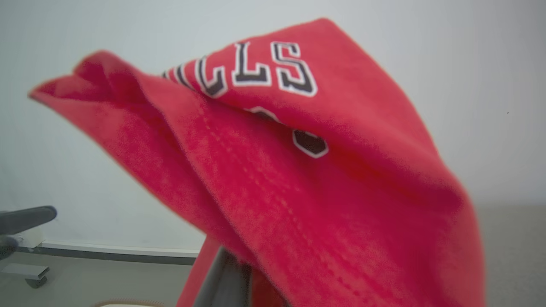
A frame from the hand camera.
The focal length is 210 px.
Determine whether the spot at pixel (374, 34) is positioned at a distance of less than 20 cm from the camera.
No
